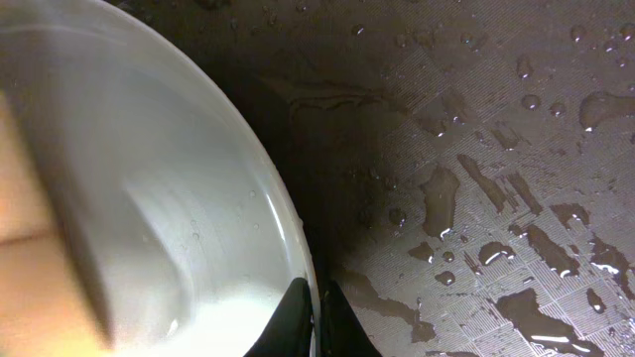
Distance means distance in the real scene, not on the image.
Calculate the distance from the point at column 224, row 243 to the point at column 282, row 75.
2.2 in.
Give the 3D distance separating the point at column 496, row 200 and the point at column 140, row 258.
4.7 in.
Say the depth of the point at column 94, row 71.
4.1 in.
